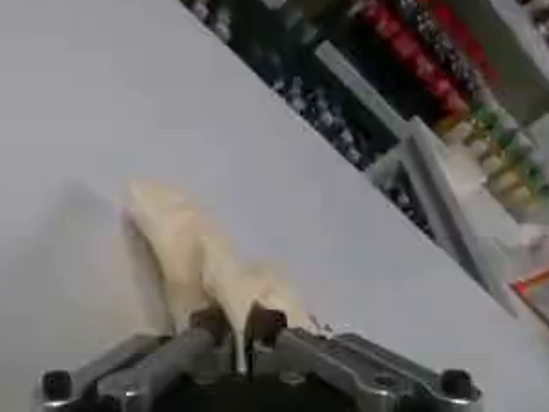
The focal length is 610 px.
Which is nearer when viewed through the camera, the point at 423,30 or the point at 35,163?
the point at 35,163

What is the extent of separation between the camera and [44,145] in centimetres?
26.3

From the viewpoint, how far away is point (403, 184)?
164.7cm

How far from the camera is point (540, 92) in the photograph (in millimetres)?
1932

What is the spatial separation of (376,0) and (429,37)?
16.9cm

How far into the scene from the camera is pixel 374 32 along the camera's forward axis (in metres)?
1.398

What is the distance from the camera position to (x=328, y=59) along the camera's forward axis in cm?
139.9

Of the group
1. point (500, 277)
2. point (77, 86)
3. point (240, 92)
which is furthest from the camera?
point (500, 277)

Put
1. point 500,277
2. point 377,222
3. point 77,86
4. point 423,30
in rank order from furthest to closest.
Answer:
point 423,30, point 500,277, point 377,222, point 77,86

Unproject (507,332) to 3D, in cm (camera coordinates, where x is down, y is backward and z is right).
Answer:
(15.4, -79.4, 28.4)

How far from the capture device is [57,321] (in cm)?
21.4

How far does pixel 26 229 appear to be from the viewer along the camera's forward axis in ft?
0.739

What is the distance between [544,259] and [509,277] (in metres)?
0.059

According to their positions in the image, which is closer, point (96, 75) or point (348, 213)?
point (96, 75)

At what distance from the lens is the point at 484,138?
1.622 m

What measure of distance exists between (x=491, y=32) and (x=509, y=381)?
1.324 meters

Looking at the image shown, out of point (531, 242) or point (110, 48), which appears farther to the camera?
point (531, 242)

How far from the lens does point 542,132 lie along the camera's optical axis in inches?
80.61

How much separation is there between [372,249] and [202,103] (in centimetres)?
21.5

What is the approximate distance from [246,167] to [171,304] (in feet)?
0.617

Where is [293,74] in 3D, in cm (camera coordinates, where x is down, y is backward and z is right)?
(-34.7, -159.0, 4.6)

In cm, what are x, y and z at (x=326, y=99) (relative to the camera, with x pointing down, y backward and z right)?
(-28.3, -162.0, 13.3)

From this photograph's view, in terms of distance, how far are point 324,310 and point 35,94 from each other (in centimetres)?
22.7
